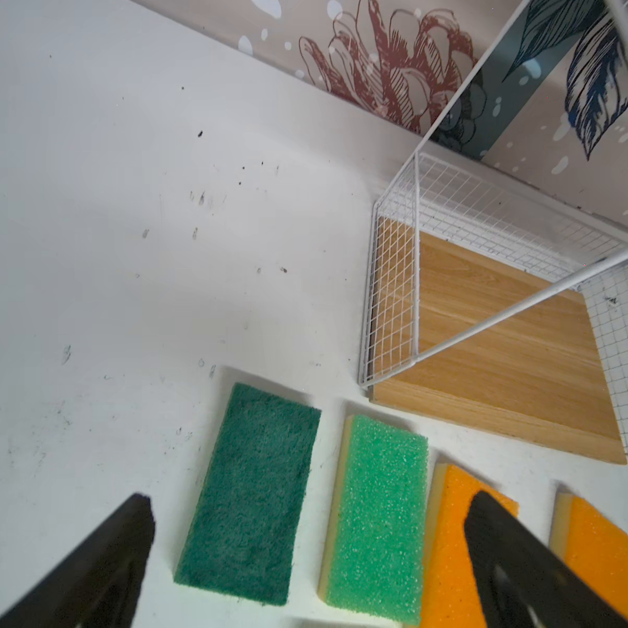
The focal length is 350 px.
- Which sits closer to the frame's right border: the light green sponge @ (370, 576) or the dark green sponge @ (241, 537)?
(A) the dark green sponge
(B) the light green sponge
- (B) the light green sponge
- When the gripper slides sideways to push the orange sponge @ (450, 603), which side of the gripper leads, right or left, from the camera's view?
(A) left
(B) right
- (B) right
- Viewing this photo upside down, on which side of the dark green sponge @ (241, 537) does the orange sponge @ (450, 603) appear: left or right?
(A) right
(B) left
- (B) left
